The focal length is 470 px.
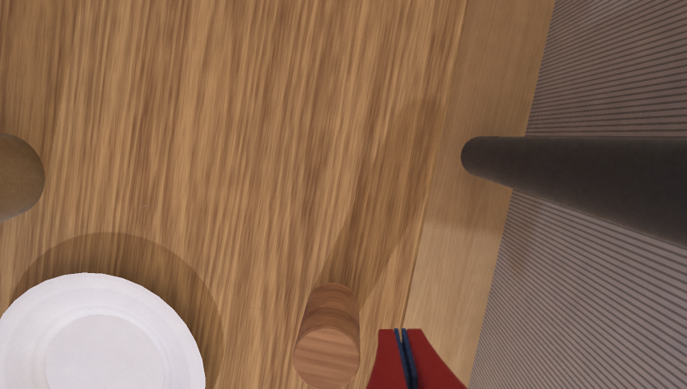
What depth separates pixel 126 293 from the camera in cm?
29.7

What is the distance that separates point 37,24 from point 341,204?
21.7 cm

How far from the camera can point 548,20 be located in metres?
1.02

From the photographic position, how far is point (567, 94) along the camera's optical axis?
0.87 meters

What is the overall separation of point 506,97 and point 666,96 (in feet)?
1.52

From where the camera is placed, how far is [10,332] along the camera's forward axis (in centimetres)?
30.1

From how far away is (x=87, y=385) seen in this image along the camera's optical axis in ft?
1.03

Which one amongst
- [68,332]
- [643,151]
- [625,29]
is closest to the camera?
[68,332]

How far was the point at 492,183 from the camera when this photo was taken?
1.07 meters

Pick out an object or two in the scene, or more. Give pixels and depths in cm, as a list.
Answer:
- cylinder (329, 338): 23.6 cm
- plate (96, 338): 31.1 cm

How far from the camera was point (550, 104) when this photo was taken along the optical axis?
0.94 metres

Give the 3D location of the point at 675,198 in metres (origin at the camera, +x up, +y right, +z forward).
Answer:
(-0.003, 0.248, 0.353)

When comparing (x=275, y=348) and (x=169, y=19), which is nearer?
(x=169, y=19)

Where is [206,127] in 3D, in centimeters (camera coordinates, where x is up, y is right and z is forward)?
(4.2, -8.5, 29.6)

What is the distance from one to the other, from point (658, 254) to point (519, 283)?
0.40 m

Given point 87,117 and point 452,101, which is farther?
point 452,101

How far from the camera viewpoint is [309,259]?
305 millimetres

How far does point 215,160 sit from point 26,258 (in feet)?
0.47
